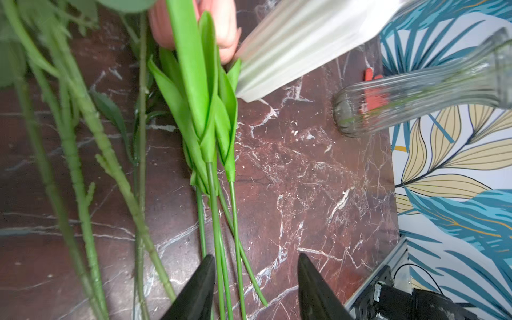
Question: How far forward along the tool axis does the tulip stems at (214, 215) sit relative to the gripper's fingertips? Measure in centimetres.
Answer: 5.3 centimetres

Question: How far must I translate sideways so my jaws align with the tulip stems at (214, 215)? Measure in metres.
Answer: left 0.035 metres

